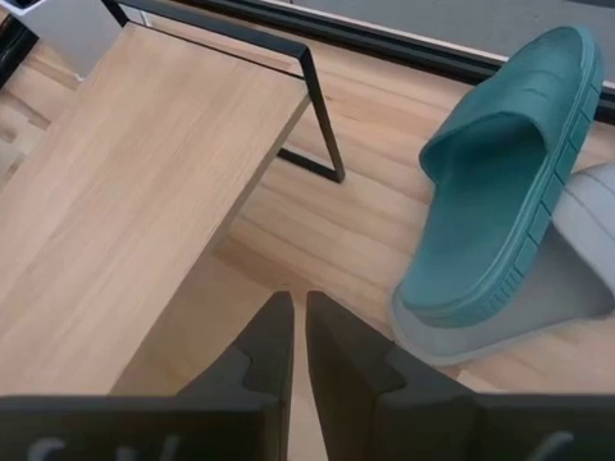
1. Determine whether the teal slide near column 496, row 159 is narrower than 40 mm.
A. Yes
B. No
B. No
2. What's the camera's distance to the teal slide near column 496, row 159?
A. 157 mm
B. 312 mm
B. 312 mm
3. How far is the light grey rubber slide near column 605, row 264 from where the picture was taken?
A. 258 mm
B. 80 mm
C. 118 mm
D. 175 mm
A. 258 mm
